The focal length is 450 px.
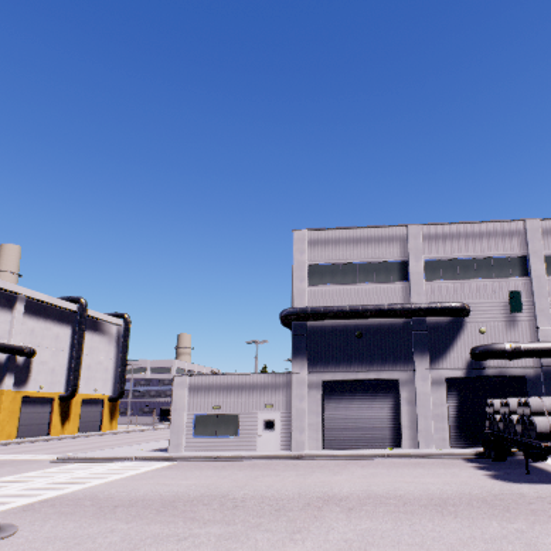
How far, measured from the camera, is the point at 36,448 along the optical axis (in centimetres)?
4151

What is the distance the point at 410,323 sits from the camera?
28966mm

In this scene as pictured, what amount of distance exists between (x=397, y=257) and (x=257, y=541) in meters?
23.4

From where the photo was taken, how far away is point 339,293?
3064 cm

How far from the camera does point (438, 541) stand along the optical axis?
361 inches

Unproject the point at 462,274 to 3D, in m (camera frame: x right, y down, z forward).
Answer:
(12.78, -0.03, 29.20)

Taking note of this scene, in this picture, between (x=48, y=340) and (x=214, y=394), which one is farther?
(x=48, y=340)

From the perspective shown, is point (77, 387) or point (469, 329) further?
point (77, 387)

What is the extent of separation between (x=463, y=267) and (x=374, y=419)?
468 inches

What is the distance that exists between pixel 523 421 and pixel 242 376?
18354 mm

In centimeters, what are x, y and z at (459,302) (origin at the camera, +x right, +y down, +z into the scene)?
(1201, 181, 2782)

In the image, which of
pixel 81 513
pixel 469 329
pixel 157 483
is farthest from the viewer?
pixel 469 329

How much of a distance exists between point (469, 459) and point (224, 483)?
44.1ft

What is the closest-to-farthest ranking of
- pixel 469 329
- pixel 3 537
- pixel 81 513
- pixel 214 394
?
pixel 3 537 < pixel 81 513 < pixel 469 329 < pixel 214 394

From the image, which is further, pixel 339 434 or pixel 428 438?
pixel 339 434

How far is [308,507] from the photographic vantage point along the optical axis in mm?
13202

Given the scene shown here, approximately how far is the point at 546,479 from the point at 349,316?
15230 millimetres

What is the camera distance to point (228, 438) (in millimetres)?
29625

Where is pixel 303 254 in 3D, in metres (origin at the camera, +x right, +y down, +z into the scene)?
(2.19, -1.35, 31.83)

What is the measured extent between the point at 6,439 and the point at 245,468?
38.1 metres

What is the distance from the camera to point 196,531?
442 inches

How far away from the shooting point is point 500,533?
31.1 feet

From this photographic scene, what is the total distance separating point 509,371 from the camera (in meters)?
26.6
